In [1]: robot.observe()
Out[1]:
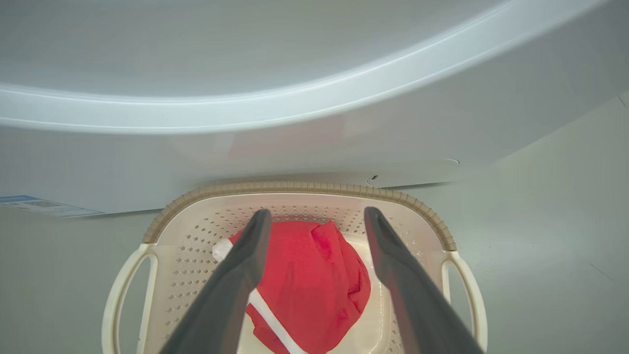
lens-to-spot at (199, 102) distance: 16 cm.
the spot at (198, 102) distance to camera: 16 cm.
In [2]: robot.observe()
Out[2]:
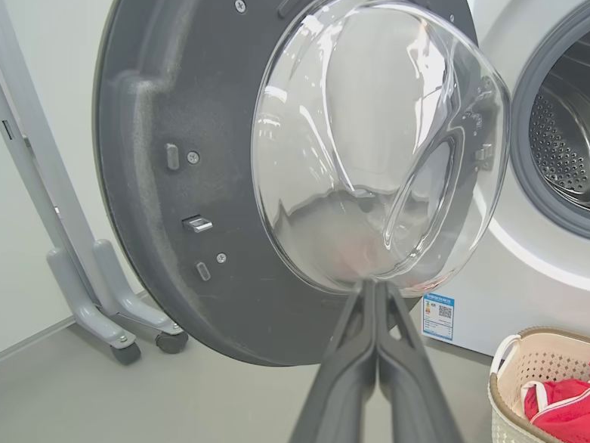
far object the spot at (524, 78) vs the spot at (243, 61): The spot at (524, 78).
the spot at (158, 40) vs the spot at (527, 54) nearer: The spot at (158, 40).
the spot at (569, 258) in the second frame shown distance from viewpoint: 50 cm.
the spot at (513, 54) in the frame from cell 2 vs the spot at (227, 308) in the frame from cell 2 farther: The spot at (513, 54) in the frame from cell 2.
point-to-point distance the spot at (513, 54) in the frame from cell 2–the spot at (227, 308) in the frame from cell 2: 49 cm.
